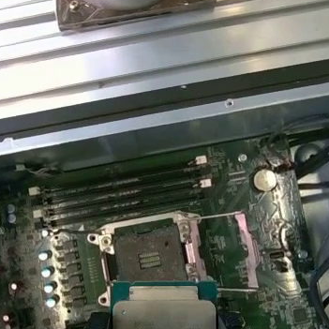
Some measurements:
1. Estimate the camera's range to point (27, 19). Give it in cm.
Around 37.9 cm
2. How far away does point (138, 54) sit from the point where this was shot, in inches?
Around 14.9 in
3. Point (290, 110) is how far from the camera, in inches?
Around 9.9 in
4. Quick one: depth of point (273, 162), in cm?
Around 34.3 cm
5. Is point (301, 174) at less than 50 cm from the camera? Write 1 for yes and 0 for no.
1
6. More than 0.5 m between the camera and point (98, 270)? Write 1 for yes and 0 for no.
0
